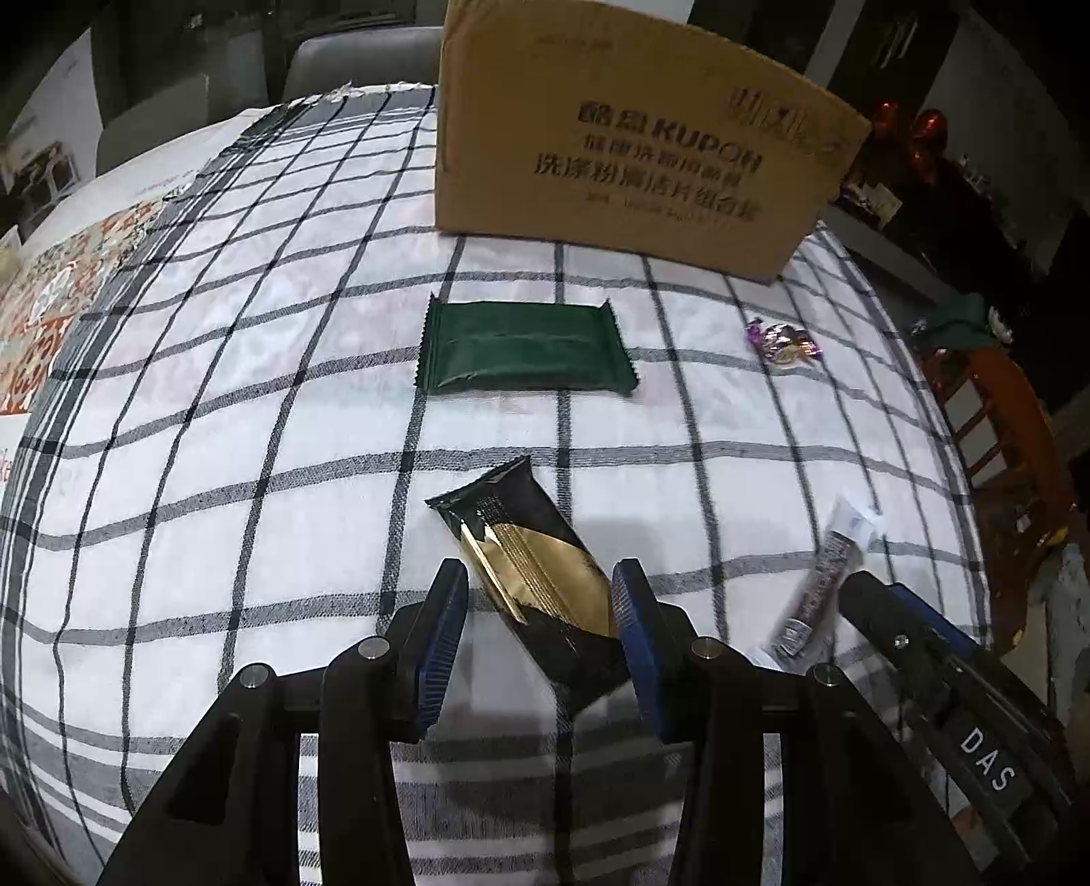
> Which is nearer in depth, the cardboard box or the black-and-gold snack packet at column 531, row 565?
It's the black-and-gold snack packet.
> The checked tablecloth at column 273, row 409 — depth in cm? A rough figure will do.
I'd estimate 15 cm.
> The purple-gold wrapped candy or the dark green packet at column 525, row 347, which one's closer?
The dark green packet is in front.
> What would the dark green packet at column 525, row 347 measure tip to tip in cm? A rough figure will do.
Maybe 9 cm.
